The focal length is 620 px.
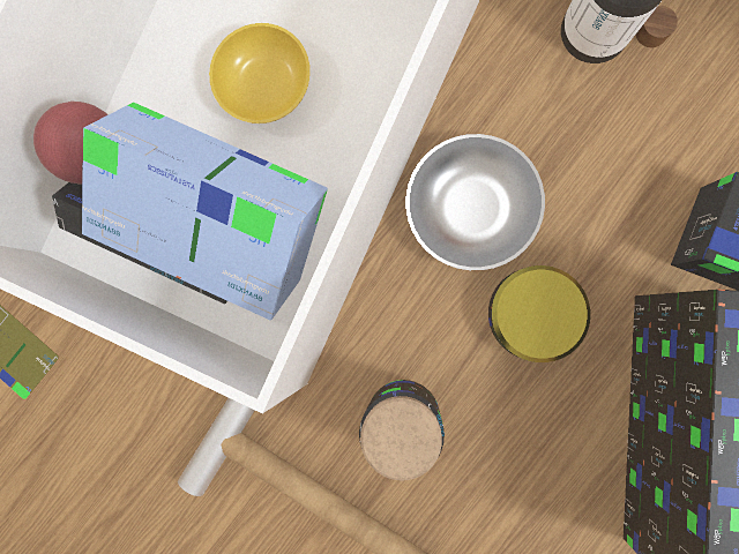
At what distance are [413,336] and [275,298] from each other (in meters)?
0.17

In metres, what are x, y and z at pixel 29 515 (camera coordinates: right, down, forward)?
(-0.327, 0.229, 0.595)

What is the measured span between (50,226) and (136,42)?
20.0cm

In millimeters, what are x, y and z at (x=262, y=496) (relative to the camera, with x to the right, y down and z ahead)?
(-100, 206, 580)

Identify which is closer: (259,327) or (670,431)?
(670,431)

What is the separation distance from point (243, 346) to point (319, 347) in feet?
0.27

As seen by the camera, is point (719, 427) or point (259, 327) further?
point (259, 327)

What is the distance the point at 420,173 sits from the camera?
0.56 m

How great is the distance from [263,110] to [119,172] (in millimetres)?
194

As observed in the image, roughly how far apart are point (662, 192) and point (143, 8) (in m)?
0.52

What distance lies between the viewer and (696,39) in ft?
1.89

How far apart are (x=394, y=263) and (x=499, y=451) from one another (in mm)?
198

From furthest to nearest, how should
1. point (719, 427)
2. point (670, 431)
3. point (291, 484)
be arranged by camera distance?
point (291, 484)
point (670, 431)
point (719, 427)

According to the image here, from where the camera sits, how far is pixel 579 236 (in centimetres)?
57.2

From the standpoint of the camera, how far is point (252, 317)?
0.59 m

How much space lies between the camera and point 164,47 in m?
0.61

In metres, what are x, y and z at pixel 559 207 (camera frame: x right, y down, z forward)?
(0.176, -0.065, 0.575)

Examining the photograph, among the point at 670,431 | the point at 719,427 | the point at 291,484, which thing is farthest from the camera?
the point at 291,484

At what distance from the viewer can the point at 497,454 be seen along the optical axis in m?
0.57

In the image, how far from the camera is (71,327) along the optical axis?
60.3cm

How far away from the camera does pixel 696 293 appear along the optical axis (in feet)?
1.44

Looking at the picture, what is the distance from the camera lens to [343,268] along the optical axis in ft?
1.59

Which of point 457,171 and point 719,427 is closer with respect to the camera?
point 719,427
